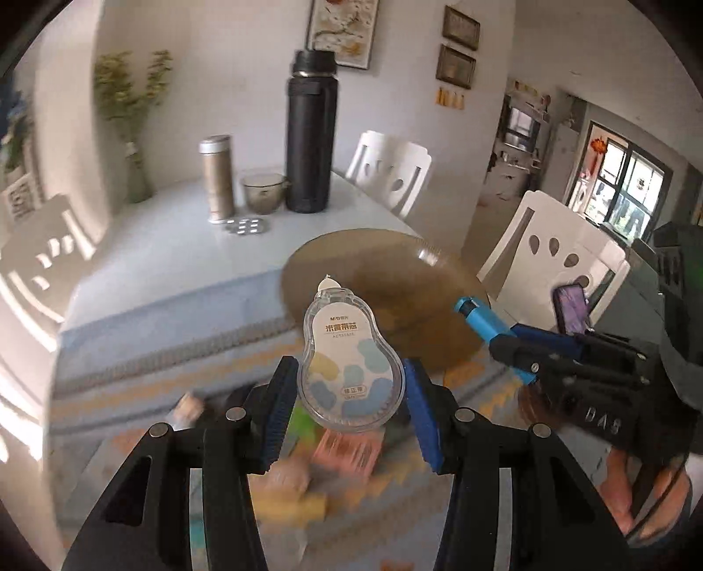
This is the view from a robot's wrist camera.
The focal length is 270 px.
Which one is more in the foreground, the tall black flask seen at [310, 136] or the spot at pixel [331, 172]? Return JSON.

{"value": "tall black flask seen at [310, 136]"}

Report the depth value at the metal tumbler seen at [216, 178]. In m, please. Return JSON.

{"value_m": 0.485}

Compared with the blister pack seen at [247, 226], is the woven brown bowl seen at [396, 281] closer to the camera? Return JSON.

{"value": true}

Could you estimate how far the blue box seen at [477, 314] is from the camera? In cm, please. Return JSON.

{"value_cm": 16.8}

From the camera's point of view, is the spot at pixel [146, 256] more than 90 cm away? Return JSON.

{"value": false}

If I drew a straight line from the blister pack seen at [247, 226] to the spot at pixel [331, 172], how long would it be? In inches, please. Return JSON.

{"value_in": 8.5}

